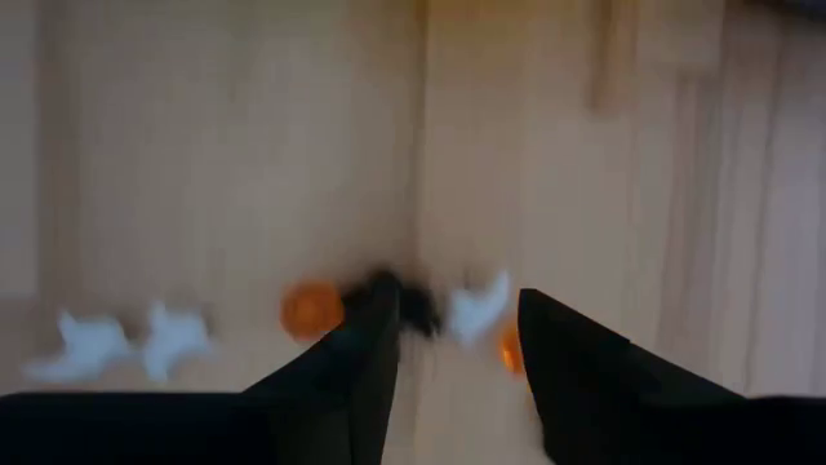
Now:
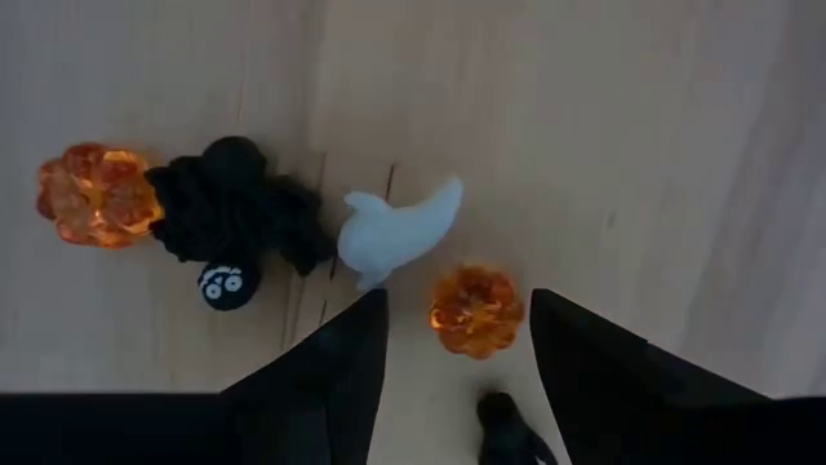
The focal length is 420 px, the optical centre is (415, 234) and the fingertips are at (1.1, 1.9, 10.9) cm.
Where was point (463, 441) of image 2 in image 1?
[526, 436]
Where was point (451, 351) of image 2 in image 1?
[515, 376]
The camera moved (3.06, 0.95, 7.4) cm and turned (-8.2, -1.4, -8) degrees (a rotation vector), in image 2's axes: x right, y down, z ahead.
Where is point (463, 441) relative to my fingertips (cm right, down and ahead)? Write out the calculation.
Same point in image 1: (526, 436)
Lens distortion: small
Without the rotation = (526, 436) rotated by (8.2, 1.4, 8) degrees = (507, 381)
Shift in y = 381 - 441 = -60 px
Pixels from centre = 381 - 234 = 147 px
Depth = (focal length · move down - pixels from centre · move ahead) / shift = (420 · 0.95 - 147 · 7.4) / (-60) = (399 - 1087.8) / (-60) = -688.8 / (-60) = 11.5 cm
Right of the camera = (x - centre x) · depth / focal length = (463 - 415) · 11.5 / 420 = 1.3 cm
Down from the camera = (y - centre y) · depth / focal length = (441 - 234) · 11.5 / 420 = 5.7 cm
From the fingertips = (right, down, depth) - fingertips = (1.3, 5.7, 11.5) - (1.1, 1.9, 10.9) = (0.2, 3.8, 0.6) cm
Would the fingertips close on that exact spot? no
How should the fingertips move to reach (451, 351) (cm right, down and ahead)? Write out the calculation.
Same point in image 1: (515, 376)
Lens distortion: small
Without the rotation = (515, 376) rotated by (8.2, 1.4, 8) degrees = (506, 325)
Shift in x = 506 - 451 = 55 px
Pixels from centre = 506 - 415 = 91 px
Depth = (focal length · move right - pixels from centre · move ahead) / shift = (420 · 3.06 - 91 · 7.4) / 55 = (1285.2 - 673.4) / 55 = 611.8 / 55 = 11.1 cm
Right of the camera = (x - centre x) · depth / focal length = (451 - 415) · 11.1 / 420 = 1.0 cm
Down from the camera = (y - centre y) · depth / focal length = (351 - 234) · 11.1 / 420 = 3.1 cm
From the fingertips = (right, down, depth) - fingertips = (1.0, 3.1, 11.1) - (1.1, 1.9, 10.9) = (-0.1, 1.2, 0.2) cm
Would the fingertips close on that exact spot? maybe
